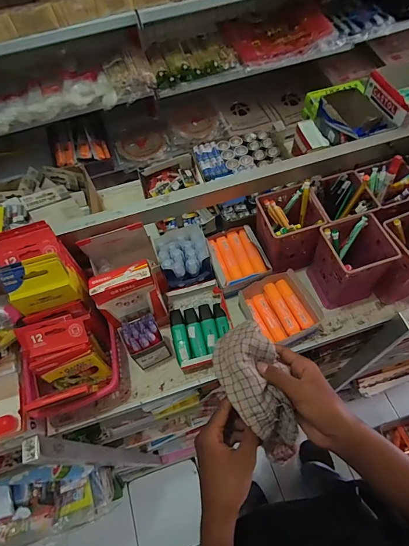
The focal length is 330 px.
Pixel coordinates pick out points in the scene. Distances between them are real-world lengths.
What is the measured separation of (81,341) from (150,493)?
1.15 m

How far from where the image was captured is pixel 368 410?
1.37 m

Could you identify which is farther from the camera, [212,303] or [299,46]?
[299,46]

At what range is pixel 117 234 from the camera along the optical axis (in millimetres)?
641

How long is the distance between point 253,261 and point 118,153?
3.846 feet

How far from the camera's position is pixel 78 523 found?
74.6 centimetres

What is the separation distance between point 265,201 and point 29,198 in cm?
47.4

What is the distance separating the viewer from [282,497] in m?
1.24

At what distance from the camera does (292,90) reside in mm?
1641

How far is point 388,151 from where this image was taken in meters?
0.58

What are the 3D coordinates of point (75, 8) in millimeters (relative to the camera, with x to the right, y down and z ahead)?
(-400, -827, 1088)

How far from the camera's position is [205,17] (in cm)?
146.0

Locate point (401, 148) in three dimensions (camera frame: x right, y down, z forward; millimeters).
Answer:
(420, -262, 696)

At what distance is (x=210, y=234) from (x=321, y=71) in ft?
4.44

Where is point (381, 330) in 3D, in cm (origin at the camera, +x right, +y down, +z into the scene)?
(35.4, 11.5, 63.9)

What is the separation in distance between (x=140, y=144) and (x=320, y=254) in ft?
3.93

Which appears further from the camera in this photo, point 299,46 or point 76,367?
point 299,46

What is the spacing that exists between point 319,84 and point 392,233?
1.40 m

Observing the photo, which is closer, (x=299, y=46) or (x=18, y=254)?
(x=18, y=254)

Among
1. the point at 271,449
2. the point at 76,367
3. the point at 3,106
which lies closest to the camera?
the point at 271,449

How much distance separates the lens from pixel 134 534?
4.111 feet

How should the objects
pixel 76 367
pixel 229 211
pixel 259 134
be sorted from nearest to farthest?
pixel 76 367, pixel 229 211, pixel 259 134

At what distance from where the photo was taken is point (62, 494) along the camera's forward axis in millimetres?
765
